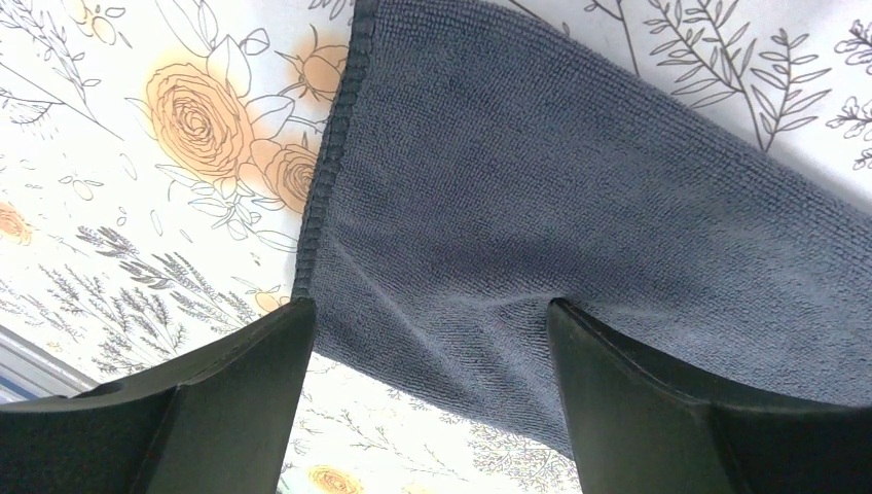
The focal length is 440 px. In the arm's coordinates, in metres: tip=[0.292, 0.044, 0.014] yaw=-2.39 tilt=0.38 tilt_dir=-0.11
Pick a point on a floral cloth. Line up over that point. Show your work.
Floral cloth: pixel (168, 95)
Where the gripper would land: (433, 301)
Error right in the image ≈ -0.095 m
Error up in the image ≈ 0.061 m
Image right, in the arm's axes = (cos(yaw), sin(yaw)) = (cos(-2.39), sin(-2.39)) = (-0.731, -0.683)
Image up, in the arm's axes = (-sin(yaw), cos(yaw)) = (0.683, -0.731)
Move = error right * image right + error up * image up = -0.095 * (-0.731, -0.683) + 0.061 * (0.683, -0.731) = (0.111, 0.020) m
New position = tip + move = (0.292, 0.044) + (0.111, 0.020) = (0.403, 0.064) m
Distance to move = sqrt(0.111^2 + 0.020^2) = 0.113 m
Lined up before the move (within 0.02 m)? 0.113 >= 0.02, so no
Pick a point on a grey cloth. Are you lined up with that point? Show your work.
Grey cloth: pixel (524, 184)
Where the gripper would land: (433, 301)
Error right in the image ≈ 0.025 m
Error up in the image ≈ 0.045 m
Image right, in the arm's axes = (cos(yaw), sin(yaw)) = (cos(-2.39), sin(-2.39)) = (-0.731, -0.683)
Image up, in the arm's axes = (-sin(yaw), cos(yaw)) = (0.683, -0.731)
Move = error right * image right + error up * image up = 0.025 * (-0.731, -0.683) + 0.045 * (0.683, -0.731) = (0.012, -0.050) m
New position = tip + move = (0.292, 0.044) + (0.012, -0.050) = (0.304, -0.006) m
Distance to move = sqrt(0.012^2 + (-0.050)^2) = 0.051 m
Lined up (within 0.02 m)? 0.051 >= 0.02, so no
